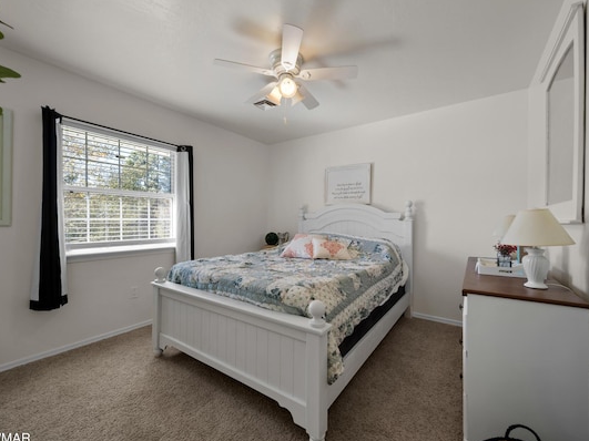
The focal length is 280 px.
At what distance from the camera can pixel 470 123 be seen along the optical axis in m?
2.83

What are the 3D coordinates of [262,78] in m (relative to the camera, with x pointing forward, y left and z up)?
(2.40, 0.28, 1.23)

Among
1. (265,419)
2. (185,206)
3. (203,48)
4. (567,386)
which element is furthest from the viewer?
(185,206)

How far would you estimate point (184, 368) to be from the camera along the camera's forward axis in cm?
205

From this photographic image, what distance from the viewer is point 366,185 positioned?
135 inches

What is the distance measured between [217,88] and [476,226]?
2.85 m

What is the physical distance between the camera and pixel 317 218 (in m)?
3.76

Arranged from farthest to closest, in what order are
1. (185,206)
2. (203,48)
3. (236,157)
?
(236,157)
(185,206)
(203,48)

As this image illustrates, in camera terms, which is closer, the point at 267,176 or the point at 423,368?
the point at 423,368

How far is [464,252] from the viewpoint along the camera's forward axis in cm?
286

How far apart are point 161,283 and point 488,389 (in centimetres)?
216

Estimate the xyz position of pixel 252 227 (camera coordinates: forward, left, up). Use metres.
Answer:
(4.16, 0.63, -0.11)

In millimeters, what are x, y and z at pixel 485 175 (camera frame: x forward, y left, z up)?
(2746, -1889, 443)

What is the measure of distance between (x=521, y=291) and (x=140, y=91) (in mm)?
3265

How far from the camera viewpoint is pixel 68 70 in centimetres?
232

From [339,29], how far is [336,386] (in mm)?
2173

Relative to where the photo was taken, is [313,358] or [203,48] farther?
[203,48]

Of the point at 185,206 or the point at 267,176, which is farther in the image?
the point at 267,176

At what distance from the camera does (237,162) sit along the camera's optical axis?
3889mm

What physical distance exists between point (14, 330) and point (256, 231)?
273 cm

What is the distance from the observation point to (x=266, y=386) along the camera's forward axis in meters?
1.56

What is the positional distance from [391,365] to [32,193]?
3071 mm

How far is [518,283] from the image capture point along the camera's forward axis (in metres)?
1.40
